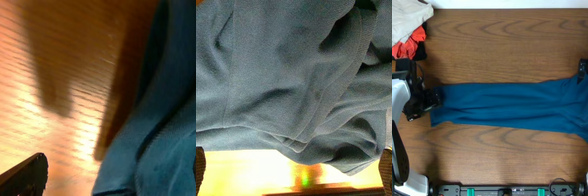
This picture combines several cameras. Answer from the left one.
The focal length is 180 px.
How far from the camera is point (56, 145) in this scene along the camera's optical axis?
0.439 feet

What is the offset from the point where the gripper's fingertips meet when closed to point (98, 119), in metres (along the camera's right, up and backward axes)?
(-0.008, 0.019, -0.029)

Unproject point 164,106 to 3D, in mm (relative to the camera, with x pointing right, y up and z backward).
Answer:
(45, -6, -115)

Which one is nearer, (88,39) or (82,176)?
(88,39)

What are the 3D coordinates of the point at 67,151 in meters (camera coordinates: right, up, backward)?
(-0.023, -0.041, -0.137)

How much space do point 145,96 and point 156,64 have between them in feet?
0.071

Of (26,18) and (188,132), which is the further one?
(188,132)

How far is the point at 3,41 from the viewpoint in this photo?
100 millimetres

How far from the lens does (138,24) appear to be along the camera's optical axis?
9.6cm

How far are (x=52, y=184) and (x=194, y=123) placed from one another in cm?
12.5

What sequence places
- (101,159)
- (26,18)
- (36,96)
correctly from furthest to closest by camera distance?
(101,159) > (36,96) > (26,18)

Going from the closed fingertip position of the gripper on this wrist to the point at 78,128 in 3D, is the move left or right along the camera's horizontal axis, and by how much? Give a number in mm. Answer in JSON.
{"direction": "left", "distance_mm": 23}

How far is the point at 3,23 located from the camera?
3.76 inches

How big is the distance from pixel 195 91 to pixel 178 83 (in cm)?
1.3

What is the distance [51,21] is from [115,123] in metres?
0.076

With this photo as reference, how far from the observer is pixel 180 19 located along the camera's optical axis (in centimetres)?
9.2

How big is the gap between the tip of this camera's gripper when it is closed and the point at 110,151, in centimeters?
3.9

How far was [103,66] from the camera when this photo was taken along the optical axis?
4.19 inches

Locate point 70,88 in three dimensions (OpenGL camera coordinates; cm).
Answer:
(-1.6, 0.6, -11.3)

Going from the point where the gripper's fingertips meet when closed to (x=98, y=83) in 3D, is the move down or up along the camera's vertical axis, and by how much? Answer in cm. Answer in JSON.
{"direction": "up", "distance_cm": 4.3}

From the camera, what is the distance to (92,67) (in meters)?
0.107

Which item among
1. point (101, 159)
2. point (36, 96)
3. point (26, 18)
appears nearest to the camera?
point (26, 18)

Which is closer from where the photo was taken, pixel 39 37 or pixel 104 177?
pixel 39 37

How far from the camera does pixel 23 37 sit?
0.099m

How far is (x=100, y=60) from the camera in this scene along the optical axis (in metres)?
0.105

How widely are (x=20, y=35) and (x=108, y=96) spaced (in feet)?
0.198
